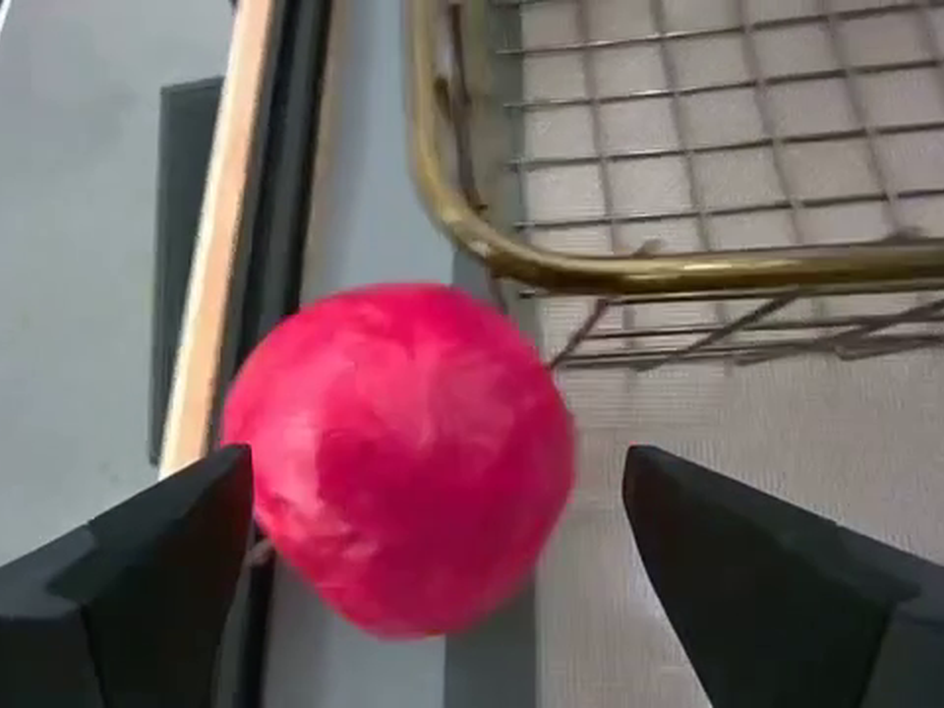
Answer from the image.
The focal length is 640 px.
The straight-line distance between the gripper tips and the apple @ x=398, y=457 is 0.9 cm.
